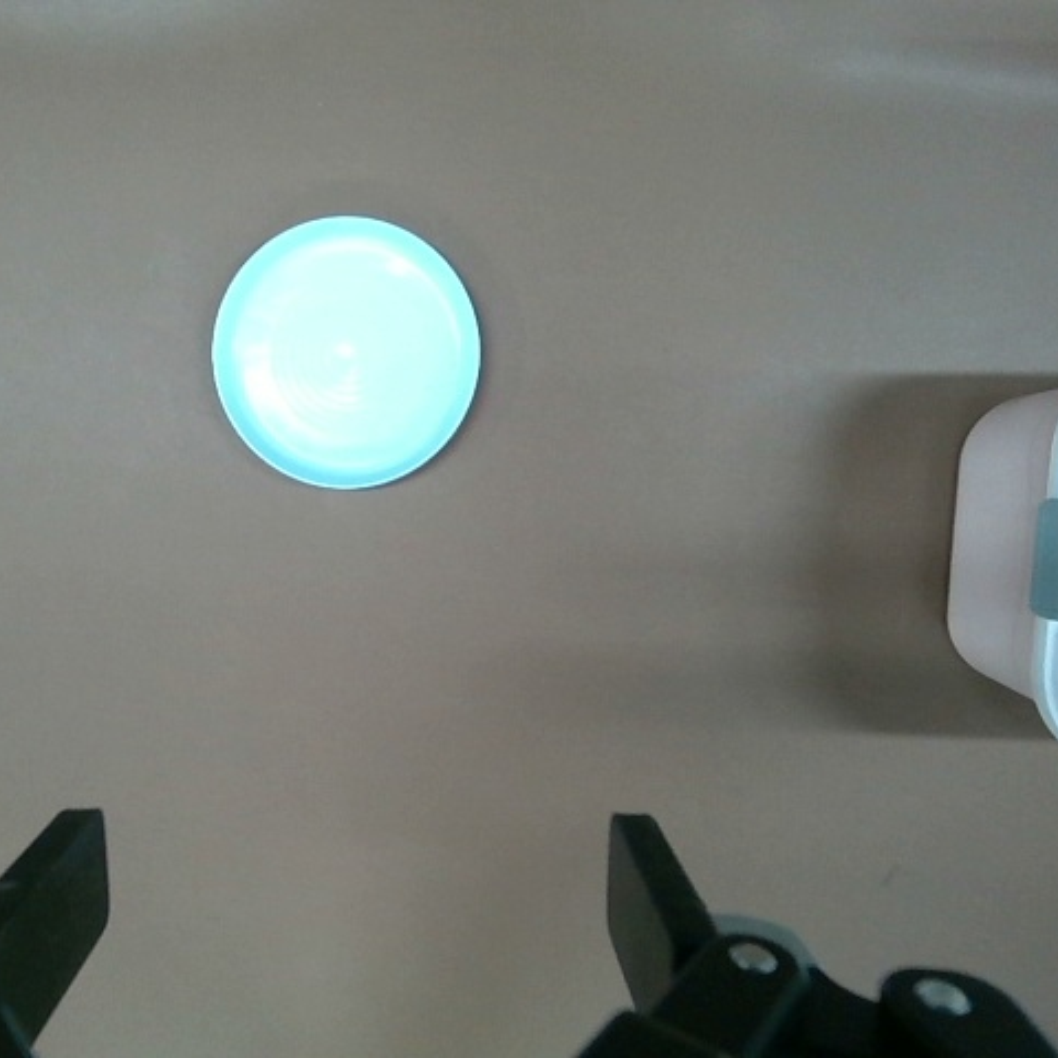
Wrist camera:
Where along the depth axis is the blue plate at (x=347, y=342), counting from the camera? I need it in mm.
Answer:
599 millimetres
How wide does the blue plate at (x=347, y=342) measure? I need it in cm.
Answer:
18.4 centimetres
